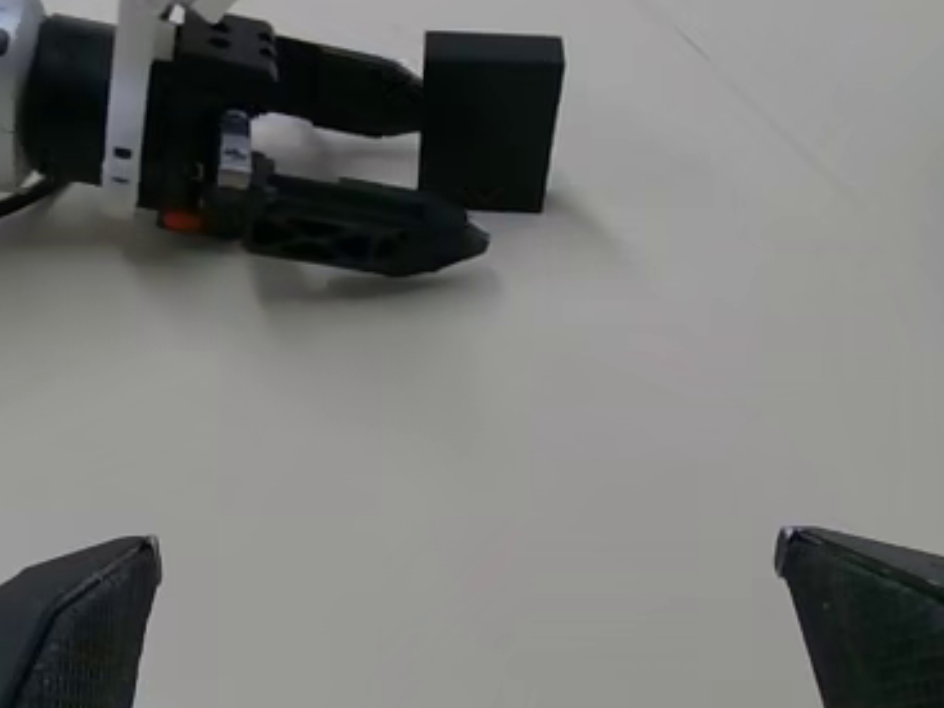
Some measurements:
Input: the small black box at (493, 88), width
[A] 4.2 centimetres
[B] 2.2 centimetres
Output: [A] 4.2 centimetres
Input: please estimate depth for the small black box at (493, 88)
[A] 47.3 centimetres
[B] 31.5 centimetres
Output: [B] 31.5 centimetres
